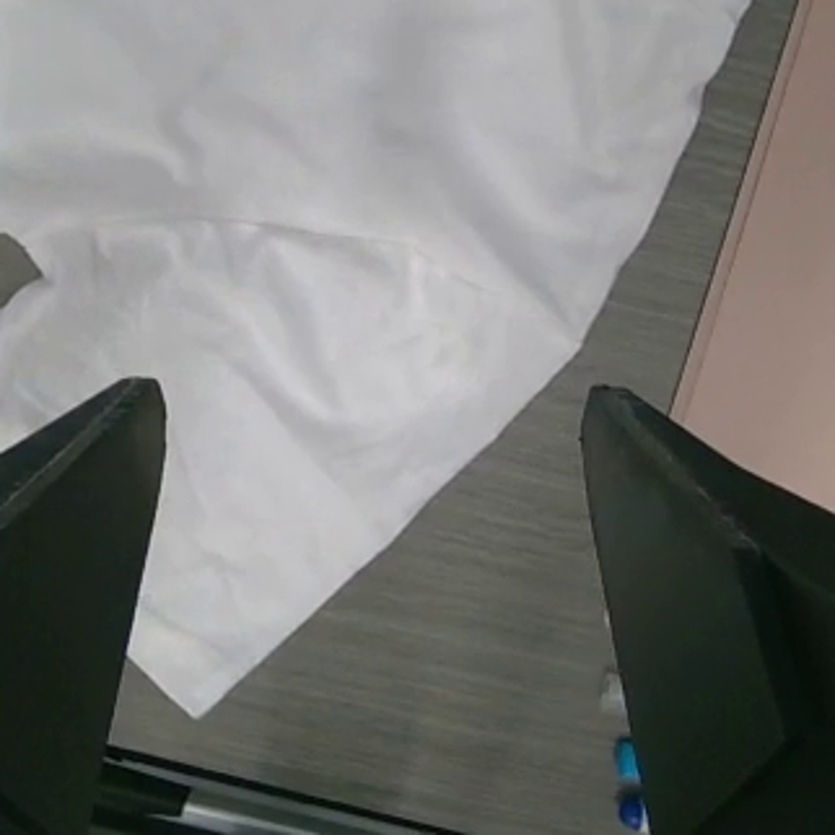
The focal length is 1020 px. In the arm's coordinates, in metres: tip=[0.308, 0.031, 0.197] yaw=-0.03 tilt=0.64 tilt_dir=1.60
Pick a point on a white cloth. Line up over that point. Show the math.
White cloth: pixel (322, 117)
Spot straight below the gripper: (406, 197)
Error right in the image ≈ -0.027 m
Error up in the image ≈ 0.025 m
Image right, in the arm's axes = (cos(yaw), sin(yaw)) = (cos(-0.03), sin(-0.03)) = (1.000, -0.030)
Image up, in the arm's axes = (-sin(yaw), cos(yaw)) = (0.030, 1.000)
Move = error right · image right + error up · image up = -0.027 · (1.000, -0.030) + 0.025 · (0.030, 1.000) = (-0.026, 0.026) m
Target = tip + move = (0.308, 0.031) + (-0.026, 0.026) = (0.282, 0.057) m
Distance to move = √((-0.026)² + 0.026²) = 0.037 m
Lined up before the move (within 0.02 m)? 0.037 ≥ 0.02, so no
